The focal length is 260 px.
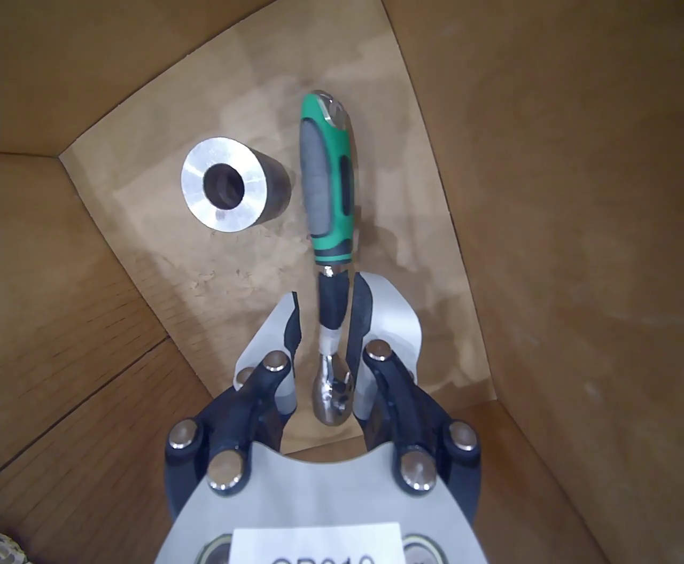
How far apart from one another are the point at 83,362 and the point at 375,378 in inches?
6.41

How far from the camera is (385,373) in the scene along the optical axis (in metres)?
0.080

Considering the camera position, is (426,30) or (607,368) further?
(426,30)

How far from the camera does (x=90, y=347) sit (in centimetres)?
14.6

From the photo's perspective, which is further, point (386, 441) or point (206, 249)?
point (206, 249)

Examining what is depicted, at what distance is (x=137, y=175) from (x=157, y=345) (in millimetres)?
118

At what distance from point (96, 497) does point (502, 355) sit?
0.764 feet

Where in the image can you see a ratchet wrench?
(326, 182)

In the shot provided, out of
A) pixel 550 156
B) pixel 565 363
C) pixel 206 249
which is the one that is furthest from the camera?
pixel 206 249

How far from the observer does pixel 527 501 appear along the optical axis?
13.4cm

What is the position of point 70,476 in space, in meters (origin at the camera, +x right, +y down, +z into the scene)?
(-0.124, 0.090, 0.114)

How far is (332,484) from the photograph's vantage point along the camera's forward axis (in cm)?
5.9

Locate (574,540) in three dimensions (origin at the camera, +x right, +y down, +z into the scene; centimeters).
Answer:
(11.6, 12.1, 10.9)

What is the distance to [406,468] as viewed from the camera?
6.0 centimetres

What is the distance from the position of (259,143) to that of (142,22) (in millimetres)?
72

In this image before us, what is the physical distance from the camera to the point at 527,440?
0.530ft

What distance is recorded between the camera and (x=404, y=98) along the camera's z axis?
0.140 m

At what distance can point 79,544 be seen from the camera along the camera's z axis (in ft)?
0.341

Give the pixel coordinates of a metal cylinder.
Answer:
[235,185]
